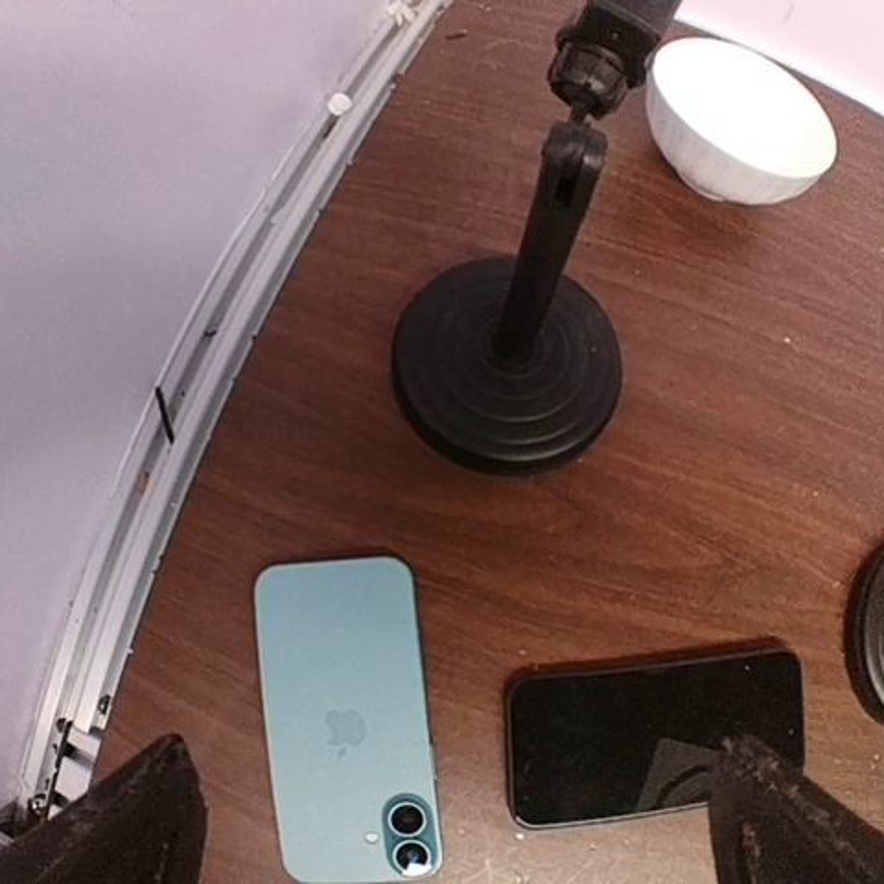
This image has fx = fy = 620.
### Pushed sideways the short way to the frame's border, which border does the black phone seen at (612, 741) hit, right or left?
right

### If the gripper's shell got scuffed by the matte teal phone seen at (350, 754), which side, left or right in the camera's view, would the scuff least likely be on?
right

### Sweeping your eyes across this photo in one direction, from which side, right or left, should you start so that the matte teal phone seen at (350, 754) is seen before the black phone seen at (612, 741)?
left

